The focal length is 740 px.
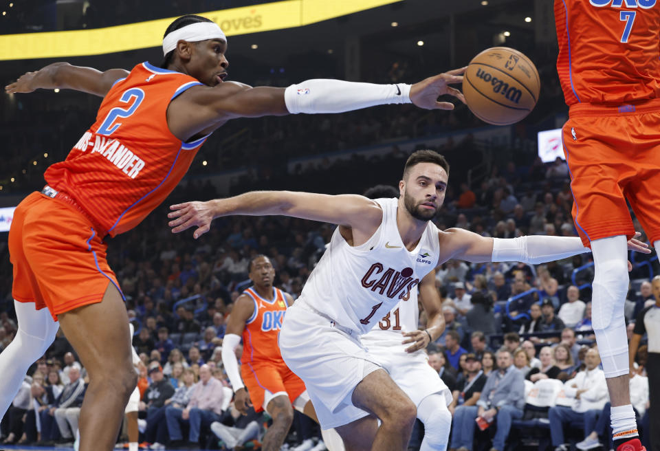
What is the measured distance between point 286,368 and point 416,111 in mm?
16916

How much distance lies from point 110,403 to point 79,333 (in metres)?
0.35

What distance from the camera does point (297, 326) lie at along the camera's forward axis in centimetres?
461

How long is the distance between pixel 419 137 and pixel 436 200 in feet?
60.4

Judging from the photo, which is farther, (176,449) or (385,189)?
(176,449)

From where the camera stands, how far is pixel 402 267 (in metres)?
4.46

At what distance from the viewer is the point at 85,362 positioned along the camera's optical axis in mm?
3273

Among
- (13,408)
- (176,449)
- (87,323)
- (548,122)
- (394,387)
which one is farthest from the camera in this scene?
(548,122)

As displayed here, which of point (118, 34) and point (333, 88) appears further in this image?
point (118, 34)

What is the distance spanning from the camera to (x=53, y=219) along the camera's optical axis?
346 centimetres

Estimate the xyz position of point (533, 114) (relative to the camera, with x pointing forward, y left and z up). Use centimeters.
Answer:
(2120, -585, 319)

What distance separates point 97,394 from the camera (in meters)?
3.19

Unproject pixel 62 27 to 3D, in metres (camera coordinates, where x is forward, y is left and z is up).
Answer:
(22.98, 8.31, 6.17)

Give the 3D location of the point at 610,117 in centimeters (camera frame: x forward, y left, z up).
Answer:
(376, -143, 55)

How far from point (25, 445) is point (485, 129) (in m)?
14.4

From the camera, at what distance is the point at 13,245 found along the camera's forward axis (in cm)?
355

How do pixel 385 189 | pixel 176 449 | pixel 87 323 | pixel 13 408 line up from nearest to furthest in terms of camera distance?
1. pixel 87 323
2. pixel 385 189
3. pixel 176 449
4. pixel 13 408

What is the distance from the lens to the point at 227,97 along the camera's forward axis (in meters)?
3.47

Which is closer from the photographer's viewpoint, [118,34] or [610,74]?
[610,74]

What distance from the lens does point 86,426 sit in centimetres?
315

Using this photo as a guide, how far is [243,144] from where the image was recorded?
26.3 metres

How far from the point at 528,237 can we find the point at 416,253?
722 millimetres

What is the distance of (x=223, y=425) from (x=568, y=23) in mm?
9453
